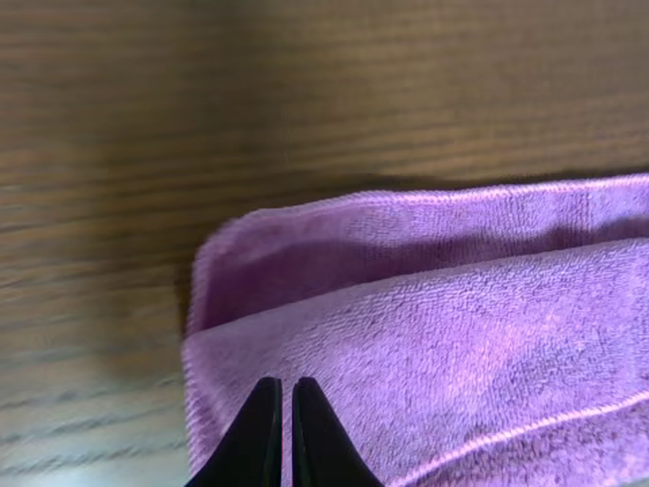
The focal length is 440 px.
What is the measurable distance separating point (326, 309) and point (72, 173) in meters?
0.09

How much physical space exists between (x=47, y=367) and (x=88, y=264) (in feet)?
0.11

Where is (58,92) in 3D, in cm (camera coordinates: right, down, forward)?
(-8.5, -4.8, 13.2)

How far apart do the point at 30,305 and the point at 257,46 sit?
0.12 m

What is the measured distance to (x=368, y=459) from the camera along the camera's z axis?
0.15 m

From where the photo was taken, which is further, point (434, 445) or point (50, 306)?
point (434, 445)

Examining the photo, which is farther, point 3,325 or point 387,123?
point 387,123

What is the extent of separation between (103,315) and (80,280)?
0.044 ft

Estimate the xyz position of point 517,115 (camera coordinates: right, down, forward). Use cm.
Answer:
(8.1, -5.4, 19.4)

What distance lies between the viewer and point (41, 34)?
0.13 meters

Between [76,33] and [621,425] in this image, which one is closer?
[76,33]

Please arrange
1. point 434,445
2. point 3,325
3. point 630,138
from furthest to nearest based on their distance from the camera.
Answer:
1. point 630,138
2. point 434,445
3. point 3,325

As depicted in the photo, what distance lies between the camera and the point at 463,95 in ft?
0.61

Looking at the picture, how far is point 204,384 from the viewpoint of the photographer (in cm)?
13.2

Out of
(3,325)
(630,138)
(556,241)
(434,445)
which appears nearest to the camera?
(3,325)

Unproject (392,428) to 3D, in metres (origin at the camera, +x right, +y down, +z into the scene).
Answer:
(0.023, 0.063, 0.153)

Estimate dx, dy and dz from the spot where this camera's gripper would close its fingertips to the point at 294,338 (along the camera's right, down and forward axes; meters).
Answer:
(0.000, -0.004, 0.041)

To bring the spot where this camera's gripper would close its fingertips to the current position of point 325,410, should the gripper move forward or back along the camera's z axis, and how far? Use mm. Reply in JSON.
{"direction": "back", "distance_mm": 19}

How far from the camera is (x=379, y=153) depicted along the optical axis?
171mm

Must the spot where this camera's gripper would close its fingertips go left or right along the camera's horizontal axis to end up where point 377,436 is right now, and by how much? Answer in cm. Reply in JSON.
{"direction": "right", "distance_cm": 2.7}

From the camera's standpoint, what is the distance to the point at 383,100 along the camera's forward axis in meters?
0.17

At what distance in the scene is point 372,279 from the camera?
0.16 metres

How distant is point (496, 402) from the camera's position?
0.553 ft

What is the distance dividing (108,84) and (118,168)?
0.03m

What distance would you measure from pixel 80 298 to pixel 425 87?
14.9 centimetres

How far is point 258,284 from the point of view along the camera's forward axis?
14.6cm

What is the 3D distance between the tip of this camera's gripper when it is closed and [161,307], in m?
0.07
